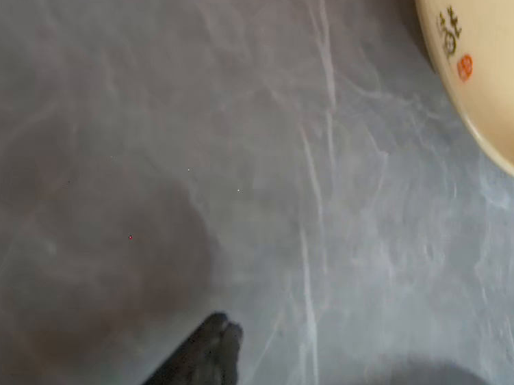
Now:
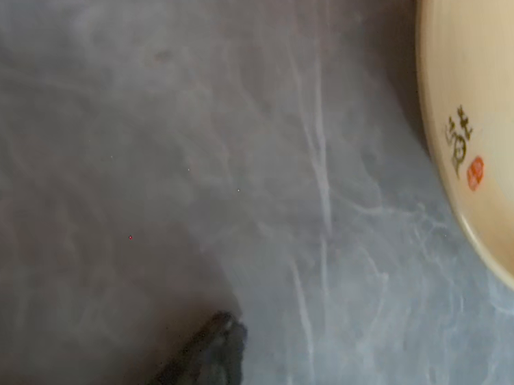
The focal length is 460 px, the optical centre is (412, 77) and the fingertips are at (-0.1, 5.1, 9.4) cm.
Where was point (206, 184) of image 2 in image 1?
[225, 49]
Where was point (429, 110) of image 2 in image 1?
[422, 5]
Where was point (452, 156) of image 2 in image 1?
[443, 48]
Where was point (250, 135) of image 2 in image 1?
[261, 11]
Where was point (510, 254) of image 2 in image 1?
[500, 139]
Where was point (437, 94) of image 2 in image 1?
out of view
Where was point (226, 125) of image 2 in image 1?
out of view
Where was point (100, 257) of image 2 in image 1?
[136, 100]
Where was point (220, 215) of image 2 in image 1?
[238, 78]
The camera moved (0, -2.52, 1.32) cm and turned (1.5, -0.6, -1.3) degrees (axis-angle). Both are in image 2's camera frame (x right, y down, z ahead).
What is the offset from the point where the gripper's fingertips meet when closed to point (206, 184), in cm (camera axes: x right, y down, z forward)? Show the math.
In image 1: (225, 49)
Lens distortion: small
Without the rotation = (225, 49) rotated by (-1.5, 0.6, 1.3) degrees = (231, 57)
Disparity in y = 57 - 184 = -127 px
Pixels from centre = 57 - 77 = -20 px
Depth = (focal length · move down - pixels from centre · move ahead) / disparity = (460 · (-2.52) - (-20) · 1.32) / (-127) = (-1159.2 - (-26.4)) / (-127) = -1132.8 / (-127) = 8.9 cm
Right of the camera ≈ -4.0 cm
Down from the camera ≈ 1.9 cm
Offset = (right, down, depth) - fingertips = (-4.0, 1.9, 8.9) - (-0.1, 5.1, 9.4) = (-3.9, -3.2, -0.5) cm
Between the fingers? no
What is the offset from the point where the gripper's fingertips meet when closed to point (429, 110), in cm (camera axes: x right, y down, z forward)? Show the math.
In image 1: (422, 5)
Lens distortion: small
Without the rotation = (422, 5) rotated by (-1.5, 0.6, 1.3) degrees = (428, 18)
Disparity in y = 18 - 110 = -92 px
Pixels from centre = 18 - 77 = -59 px
Depth = (focal length · move down - pixels from centre · move ahead) / disparity = (460 · (-2.52) - (-59) · 1.32) / (-92) = (-1159.2 - (-77.88)) / (-92) = -1081.32 / (-92) = 11.8 cm
Right of the camera = (x - centre x) · depth / focal length = (429 - 412) · 11.8 / 460 = 0.4 cm
Down from the camera = (y - centre y) · depth / focal length = (110 - 77) · 11.8 / 460 = 0.8 cm
Offset = (right, down, depth) - fingertips = (0.4, 0.8, 11.8) - (-0.1, 5.1, 9.4) = (0.5, -4.3, 2.4) cm
Between the fingers? no
